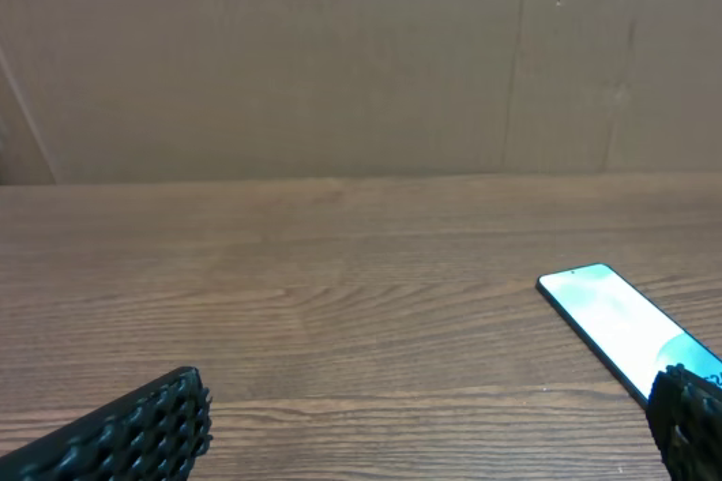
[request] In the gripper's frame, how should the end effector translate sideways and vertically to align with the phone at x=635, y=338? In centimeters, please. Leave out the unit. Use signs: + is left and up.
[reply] -16.3, -14.4
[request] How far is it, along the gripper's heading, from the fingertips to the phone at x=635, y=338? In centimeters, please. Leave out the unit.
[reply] 19.6
